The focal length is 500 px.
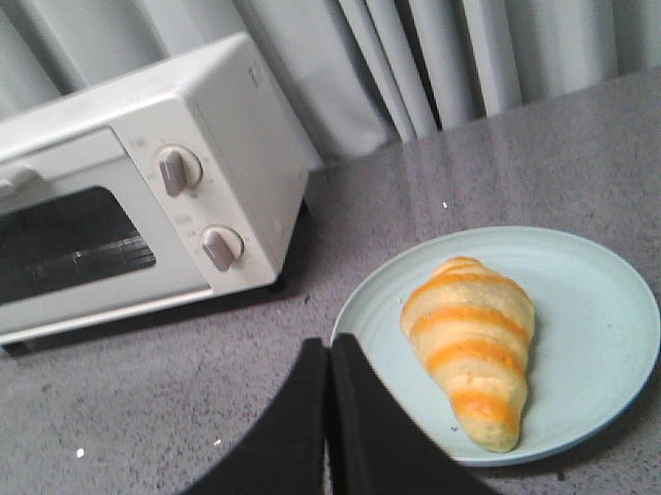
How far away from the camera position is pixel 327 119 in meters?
0.709

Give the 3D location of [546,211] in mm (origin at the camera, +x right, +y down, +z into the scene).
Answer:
(182, -21, 437)

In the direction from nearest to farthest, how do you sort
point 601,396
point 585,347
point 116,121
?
1. point 601,396
2. point 585,347
3. point 116,121

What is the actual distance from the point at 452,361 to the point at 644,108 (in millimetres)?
402

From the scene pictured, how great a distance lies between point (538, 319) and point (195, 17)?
20.72 inches

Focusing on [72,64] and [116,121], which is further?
[72,64]

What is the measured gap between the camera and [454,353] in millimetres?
293

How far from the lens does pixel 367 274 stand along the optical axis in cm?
45.2

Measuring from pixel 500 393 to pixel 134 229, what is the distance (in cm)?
32.2

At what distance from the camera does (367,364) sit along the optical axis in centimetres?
9.7

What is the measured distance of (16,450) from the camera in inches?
16.49

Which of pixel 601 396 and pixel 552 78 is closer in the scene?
pixel 601 396

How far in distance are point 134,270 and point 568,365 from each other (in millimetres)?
358

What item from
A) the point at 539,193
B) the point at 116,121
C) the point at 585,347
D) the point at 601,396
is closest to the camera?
the point at 601,396

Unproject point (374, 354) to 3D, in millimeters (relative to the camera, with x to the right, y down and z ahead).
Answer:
(28, 84, 362)

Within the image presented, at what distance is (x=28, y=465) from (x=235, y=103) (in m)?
0.337

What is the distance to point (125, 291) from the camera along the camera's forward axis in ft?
1.542

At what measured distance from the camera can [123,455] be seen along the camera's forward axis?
0.373m

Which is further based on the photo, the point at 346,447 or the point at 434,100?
the point at 434,100

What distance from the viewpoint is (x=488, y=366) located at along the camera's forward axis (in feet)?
0.922

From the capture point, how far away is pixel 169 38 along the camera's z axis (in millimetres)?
643

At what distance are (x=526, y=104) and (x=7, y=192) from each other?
59.8 cm

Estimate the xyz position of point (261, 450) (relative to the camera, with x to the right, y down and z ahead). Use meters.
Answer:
(-0.010, 0.030, 0.070)
